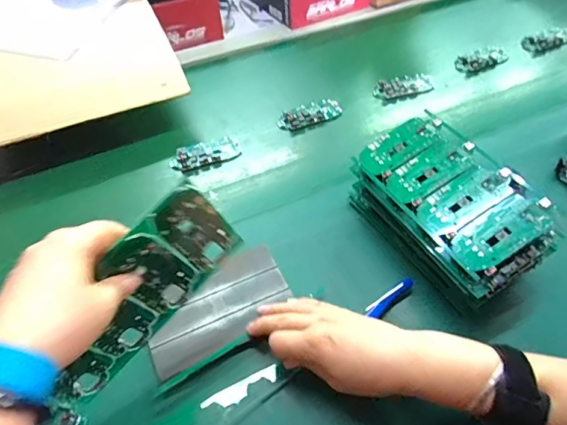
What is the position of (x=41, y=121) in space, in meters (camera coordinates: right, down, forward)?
(-0.334, -0.126, 0.617)

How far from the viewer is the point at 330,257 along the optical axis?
50.0 centimetres

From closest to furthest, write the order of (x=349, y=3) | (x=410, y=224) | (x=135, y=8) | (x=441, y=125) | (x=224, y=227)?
(x=224, y=227), (x=410, y=224), (x=441, y=125), (x=135, y=8), (x=349, y=3)

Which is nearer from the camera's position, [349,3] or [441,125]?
[441,125]

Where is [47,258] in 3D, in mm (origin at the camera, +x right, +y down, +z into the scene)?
(-143, 28, 270)

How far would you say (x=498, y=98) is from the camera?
27.53 inches

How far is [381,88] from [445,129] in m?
0.244

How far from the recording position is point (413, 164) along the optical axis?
0.480 metres

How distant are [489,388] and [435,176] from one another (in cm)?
21.9

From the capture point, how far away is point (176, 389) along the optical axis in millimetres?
410

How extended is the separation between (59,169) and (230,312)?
389mm

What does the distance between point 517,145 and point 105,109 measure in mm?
573

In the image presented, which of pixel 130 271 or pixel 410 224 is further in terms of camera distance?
pixel 410 224

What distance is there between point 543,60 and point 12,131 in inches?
33.22

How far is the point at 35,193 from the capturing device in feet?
2.129

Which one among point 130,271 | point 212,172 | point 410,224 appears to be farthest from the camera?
point 212,172

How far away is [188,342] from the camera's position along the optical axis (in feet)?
1.415

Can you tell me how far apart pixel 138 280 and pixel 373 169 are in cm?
27.7

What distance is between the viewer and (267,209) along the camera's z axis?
56.1 cm

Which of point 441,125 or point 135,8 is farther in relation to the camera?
point 135,8

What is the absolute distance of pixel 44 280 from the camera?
263mm

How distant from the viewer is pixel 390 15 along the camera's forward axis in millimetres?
919

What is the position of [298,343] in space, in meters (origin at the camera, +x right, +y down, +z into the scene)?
(0.012, 0.109, 0.373)
